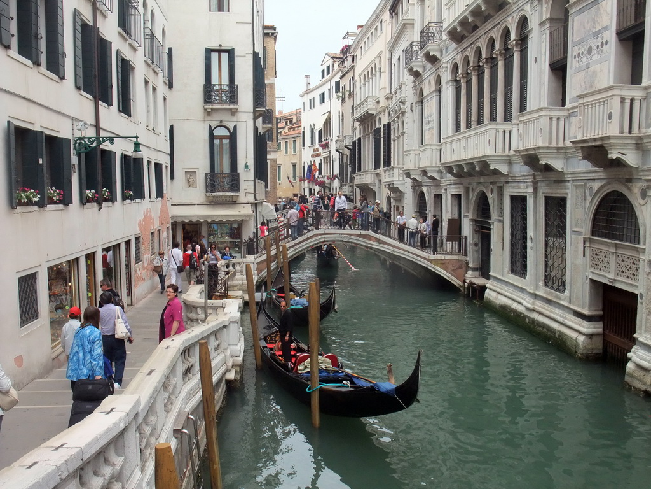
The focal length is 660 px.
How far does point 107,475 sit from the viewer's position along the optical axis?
11.6ft

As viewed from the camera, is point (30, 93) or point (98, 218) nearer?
point (30, 93)

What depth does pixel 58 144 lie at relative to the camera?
8.45 metres

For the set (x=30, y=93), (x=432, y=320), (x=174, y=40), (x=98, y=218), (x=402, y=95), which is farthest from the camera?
(x=402, y=95)

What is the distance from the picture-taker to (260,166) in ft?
75.9

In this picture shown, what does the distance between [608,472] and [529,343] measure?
5.48m

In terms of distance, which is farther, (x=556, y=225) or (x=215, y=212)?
(x=215, y=212)

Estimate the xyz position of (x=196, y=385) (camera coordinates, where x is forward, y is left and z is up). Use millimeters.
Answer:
(6977, 1371, -1499)

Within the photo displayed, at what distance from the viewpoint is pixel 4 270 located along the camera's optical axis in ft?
21.9

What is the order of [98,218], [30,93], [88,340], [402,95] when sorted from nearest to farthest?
1. [88,340]
2. [30,93]
3. [98,218]
4. [402,95]

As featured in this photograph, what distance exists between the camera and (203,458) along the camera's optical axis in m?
7.24

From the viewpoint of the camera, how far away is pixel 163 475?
3.79 metres

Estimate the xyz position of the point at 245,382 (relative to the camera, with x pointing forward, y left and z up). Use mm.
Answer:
(10602, 1291, -2227)

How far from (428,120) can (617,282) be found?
1136 centimetres

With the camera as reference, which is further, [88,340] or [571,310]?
[571,310]

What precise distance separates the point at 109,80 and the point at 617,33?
26.9 ft

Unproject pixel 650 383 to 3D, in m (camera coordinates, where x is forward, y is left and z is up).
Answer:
(8.93, -4.43, -1.89)

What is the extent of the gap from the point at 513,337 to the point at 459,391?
355cm

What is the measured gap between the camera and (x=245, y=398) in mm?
9828

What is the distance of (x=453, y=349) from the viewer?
12703mm

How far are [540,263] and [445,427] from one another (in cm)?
555

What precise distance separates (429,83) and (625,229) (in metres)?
11.5

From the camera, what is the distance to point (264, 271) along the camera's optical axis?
62.6ft
